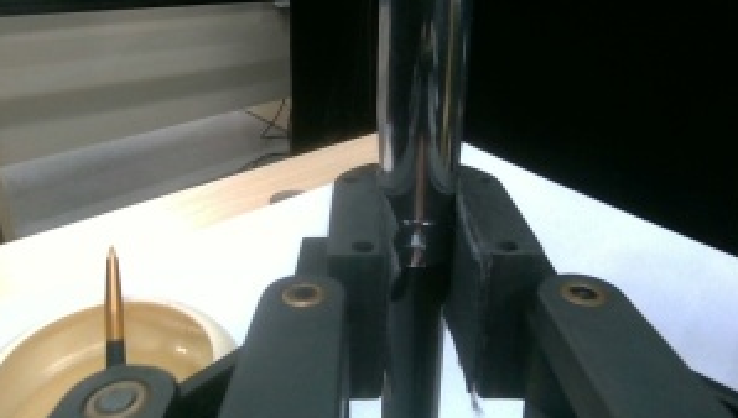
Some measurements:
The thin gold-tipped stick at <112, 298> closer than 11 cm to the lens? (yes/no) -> No
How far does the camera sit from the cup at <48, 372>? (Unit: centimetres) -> Roughly 22.3 cm from the viewpoint.
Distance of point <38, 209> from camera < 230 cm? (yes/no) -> Yes
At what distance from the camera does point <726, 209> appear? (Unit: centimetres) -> Somewhere near 94.4 cm.
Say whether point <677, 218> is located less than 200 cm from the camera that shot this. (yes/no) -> Yes
